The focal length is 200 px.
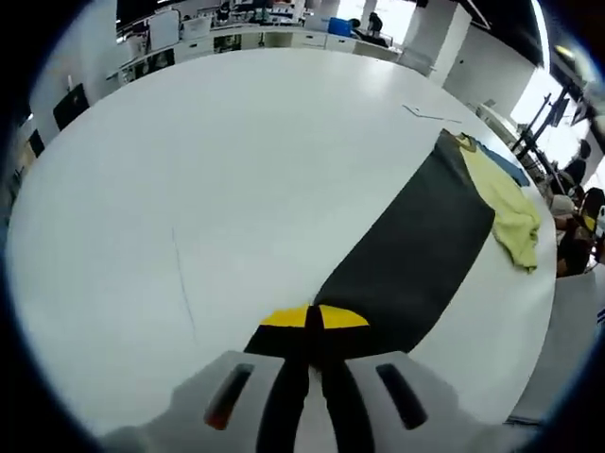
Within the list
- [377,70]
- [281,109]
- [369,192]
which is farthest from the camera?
[377,70]

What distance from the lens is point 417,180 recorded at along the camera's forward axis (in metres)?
0.215

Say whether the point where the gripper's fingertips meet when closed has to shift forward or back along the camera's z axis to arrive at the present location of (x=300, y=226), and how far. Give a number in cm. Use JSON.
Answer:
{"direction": "forward", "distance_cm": 3.9}

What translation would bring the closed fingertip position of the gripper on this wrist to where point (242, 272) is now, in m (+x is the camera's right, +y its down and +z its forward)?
(-0.048, -0.013, 0.012)

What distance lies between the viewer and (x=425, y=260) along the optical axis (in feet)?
0.508

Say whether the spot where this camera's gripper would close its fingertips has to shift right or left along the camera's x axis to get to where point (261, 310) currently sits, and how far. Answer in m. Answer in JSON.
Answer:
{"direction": "left", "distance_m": 0.032}

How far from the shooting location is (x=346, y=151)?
22.5cm

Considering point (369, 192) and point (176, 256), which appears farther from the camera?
point (369, 192)

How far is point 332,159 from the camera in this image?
0.696 ft

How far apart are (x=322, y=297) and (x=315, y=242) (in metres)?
0.046

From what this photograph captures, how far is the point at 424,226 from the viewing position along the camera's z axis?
0.174 metres

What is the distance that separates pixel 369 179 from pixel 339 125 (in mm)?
105

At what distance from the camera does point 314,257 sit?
15.1cm

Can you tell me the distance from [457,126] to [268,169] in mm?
532

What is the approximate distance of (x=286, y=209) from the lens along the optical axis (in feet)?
0.556

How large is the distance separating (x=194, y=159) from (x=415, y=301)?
25.5 cm

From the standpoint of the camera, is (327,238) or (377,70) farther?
(377,70)

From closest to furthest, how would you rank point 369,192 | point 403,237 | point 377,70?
point 403,237, point 369,192, point 377,70

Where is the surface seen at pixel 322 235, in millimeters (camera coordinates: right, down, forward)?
(9, 11, 162)

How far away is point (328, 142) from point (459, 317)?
243 millimetres

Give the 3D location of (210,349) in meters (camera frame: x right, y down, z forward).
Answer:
(-0.069, 0.088, 0.102)

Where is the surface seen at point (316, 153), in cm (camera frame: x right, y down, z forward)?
(0.5, -7.6, 21.4)

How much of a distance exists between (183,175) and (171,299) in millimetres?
126

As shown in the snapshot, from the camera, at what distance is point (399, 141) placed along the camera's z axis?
0.264m

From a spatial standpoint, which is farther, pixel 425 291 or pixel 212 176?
pixel 212 176

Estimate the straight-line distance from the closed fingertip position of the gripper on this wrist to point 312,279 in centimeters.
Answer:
1.9

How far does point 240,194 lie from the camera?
171 millimetres
